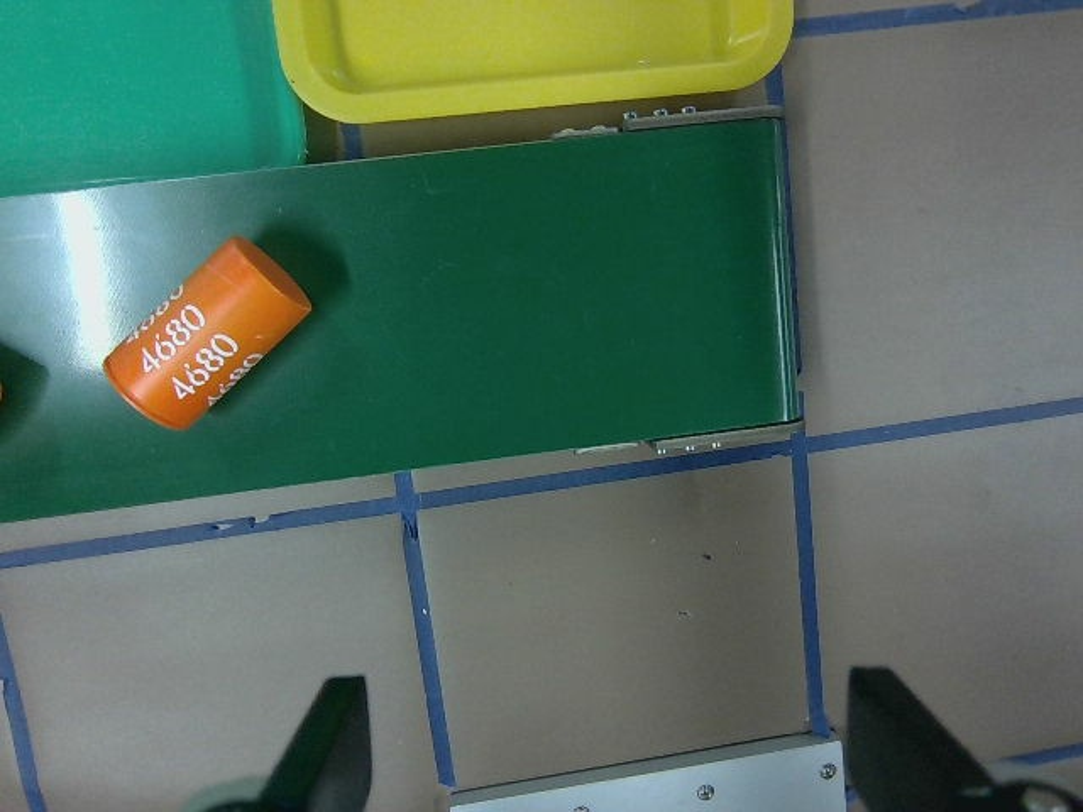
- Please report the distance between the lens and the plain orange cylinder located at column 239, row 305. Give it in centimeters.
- About 34.2 centimeters from the camera.
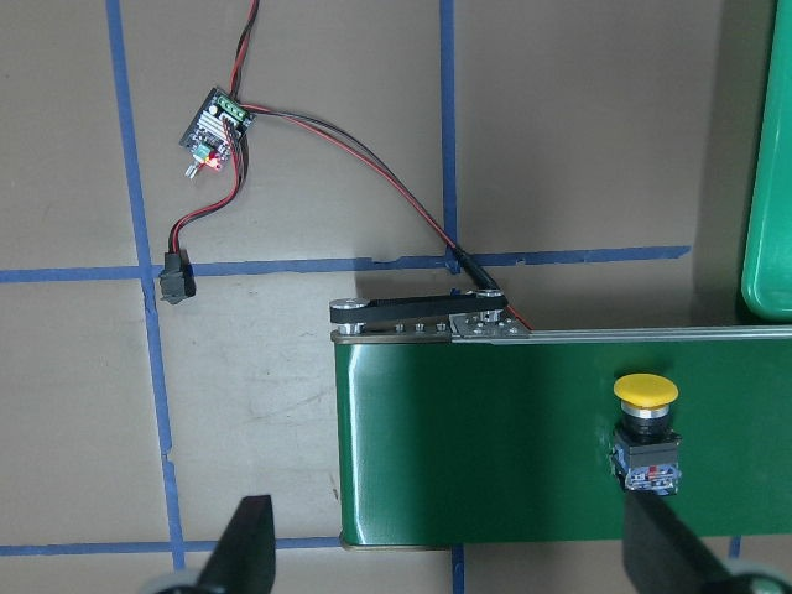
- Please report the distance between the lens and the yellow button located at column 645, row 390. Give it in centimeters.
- About 37.6 centimeters from the camera.
